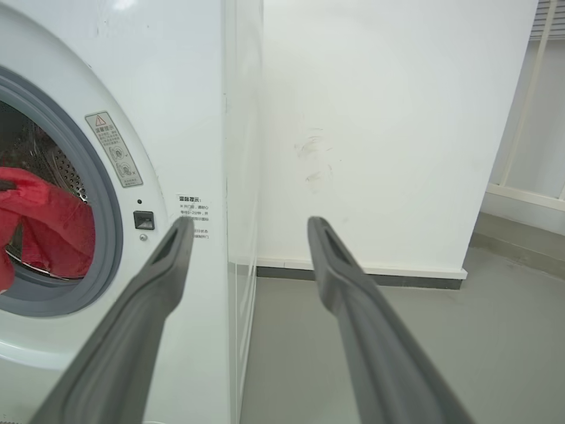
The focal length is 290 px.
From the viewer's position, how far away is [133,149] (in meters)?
0.285

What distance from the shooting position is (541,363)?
2.535 ft

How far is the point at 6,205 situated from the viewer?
0.285m

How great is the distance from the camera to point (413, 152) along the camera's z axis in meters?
0.903

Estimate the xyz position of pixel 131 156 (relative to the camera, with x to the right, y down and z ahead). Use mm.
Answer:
(-159, -59, 288)

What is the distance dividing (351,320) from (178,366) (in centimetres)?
38.9

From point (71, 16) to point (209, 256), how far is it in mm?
257

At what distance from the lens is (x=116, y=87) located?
245mm

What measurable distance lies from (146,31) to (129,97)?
5.7 cm

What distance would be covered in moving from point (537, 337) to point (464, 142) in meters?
0.580

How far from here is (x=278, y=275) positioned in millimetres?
1058

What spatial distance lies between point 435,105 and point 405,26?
226 mm

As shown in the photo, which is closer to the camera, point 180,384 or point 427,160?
point 180,384

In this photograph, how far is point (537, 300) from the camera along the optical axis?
3.352 feet

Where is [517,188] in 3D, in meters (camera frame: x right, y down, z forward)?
(1.037, -0.104, 1.388)

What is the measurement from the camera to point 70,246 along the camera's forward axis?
398mm

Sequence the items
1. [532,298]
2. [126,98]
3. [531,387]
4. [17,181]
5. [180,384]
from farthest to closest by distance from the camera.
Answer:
[532,298], [531,387], [180,384], [17,181], [126,98]

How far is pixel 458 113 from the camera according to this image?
2.828ft

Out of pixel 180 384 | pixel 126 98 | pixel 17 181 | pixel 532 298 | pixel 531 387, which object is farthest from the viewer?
pixel 532 298

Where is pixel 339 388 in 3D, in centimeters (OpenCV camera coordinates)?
(12.7, 39.9, 67.3)

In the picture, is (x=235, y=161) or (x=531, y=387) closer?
(x=235, y=161)

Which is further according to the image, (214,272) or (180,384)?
(180,384)

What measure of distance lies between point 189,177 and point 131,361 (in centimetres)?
23.6
